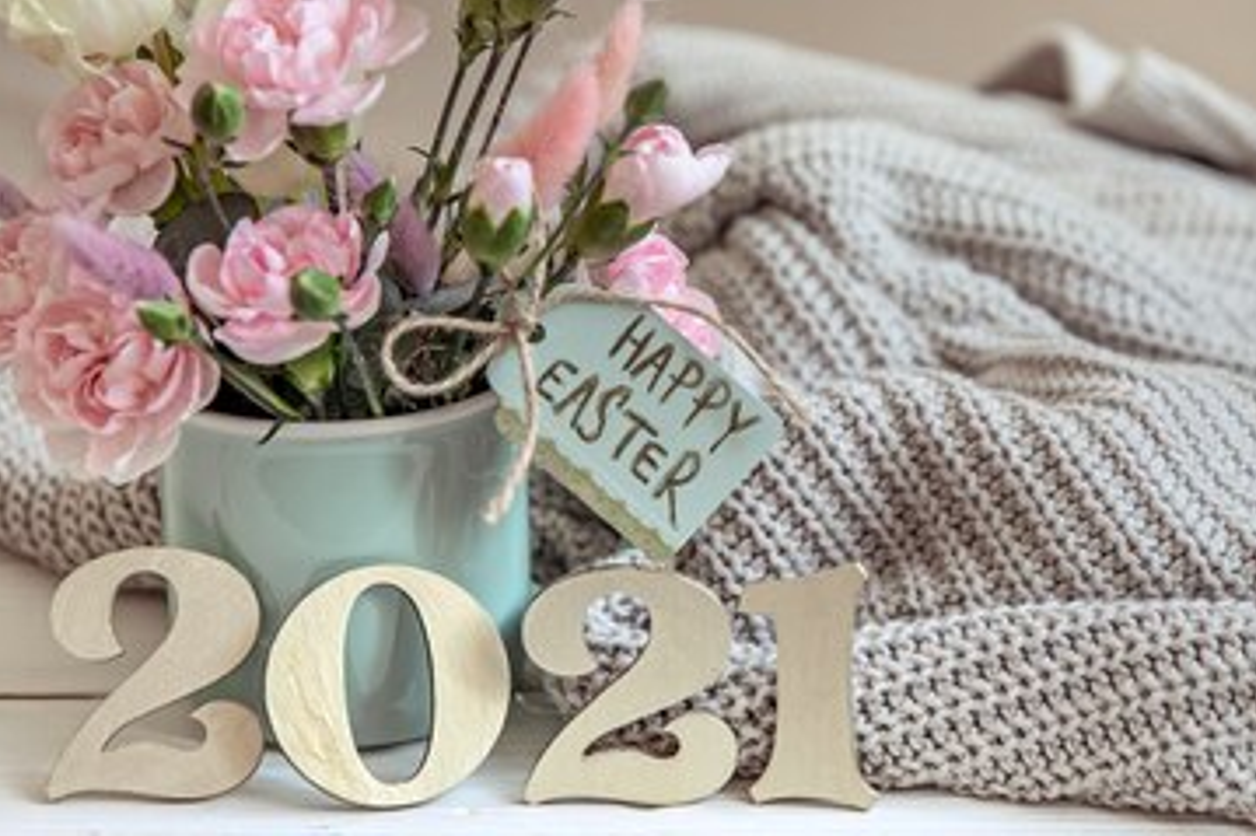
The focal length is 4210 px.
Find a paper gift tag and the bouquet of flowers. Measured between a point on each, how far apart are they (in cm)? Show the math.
Paper gift tag: pixel (634, 421), depth ~ 104.4 cm
Bouquet of flowers: pixel (271, 120), depth ~ 98.9 cm
Offset in the image plane ~ 11.1 cm
Depth offset = 104.4 - 98.9 = 5.5 cm
Total distance = sqrt(offset in the image plane**2 + depth offset**2) = sqrt(11.1**2 + 5.5**2) = 12.4 cm
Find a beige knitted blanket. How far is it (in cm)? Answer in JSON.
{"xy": [1138, 473], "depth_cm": 109.9}
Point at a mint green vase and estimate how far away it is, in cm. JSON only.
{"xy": [355, 526], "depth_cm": 104.3}
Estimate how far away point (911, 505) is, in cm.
111.7
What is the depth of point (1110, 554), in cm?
109.1
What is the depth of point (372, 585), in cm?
104.3
